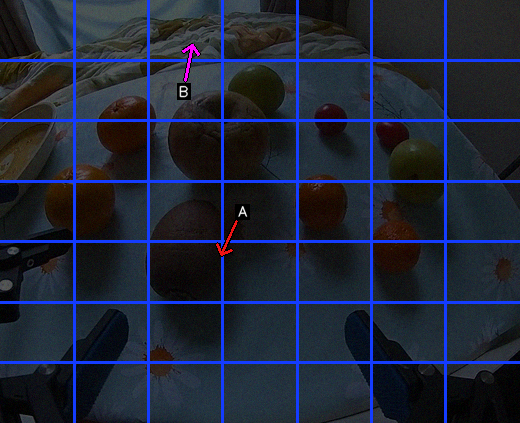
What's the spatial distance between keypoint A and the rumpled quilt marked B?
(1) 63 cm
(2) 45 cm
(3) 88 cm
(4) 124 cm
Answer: 3
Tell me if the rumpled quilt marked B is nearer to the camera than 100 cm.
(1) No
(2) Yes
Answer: 2
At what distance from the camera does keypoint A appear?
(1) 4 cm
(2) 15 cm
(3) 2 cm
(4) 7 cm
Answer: 2
